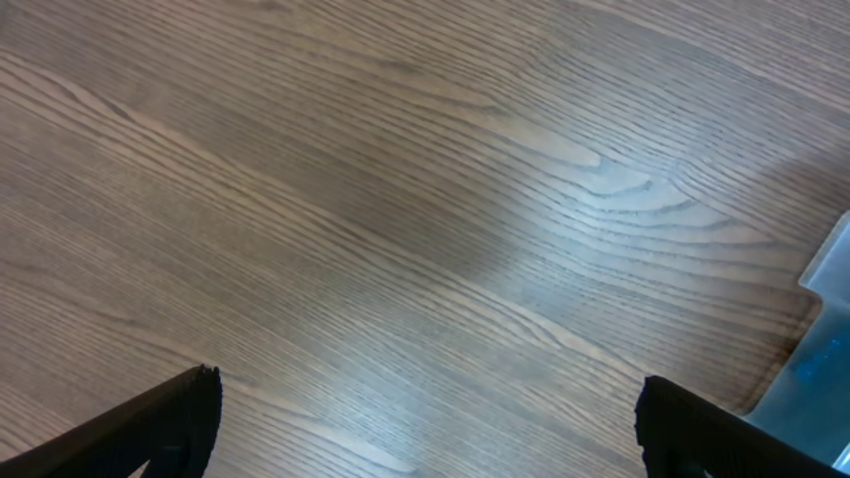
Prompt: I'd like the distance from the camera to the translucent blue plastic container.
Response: Roughly 28.1 centimeters.

